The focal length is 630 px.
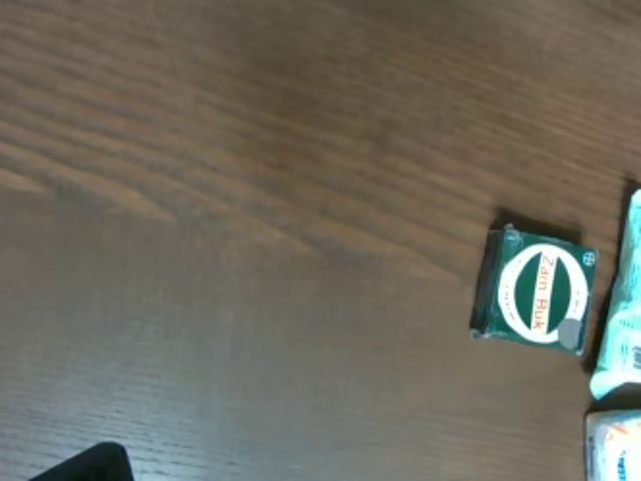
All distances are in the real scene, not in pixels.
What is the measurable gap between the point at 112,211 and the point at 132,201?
0.035ft

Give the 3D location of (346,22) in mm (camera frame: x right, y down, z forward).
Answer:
(16, -126, 368)

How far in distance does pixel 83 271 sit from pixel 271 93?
13.5 centimetres

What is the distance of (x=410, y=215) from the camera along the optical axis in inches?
14.29

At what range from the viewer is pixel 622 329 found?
34.8 cm

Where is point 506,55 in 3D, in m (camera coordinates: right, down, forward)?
(0.115, -0.115, 0.378)

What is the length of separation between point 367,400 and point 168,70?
21.0 cm

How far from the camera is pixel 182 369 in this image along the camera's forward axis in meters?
0.343

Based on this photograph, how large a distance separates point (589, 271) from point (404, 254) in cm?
11.0

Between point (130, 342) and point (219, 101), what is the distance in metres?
0.136

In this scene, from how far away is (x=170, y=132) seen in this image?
1.158ft

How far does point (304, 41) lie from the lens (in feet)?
1.197

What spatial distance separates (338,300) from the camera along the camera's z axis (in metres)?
0.355

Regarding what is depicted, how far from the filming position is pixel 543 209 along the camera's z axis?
14.66 inches

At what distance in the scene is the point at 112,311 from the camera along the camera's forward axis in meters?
0.343

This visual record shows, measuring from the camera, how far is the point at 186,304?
0.346 m

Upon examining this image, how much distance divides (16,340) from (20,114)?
113mm

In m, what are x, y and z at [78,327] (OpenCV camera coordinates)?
(-0.120, 0.044, 0.340)
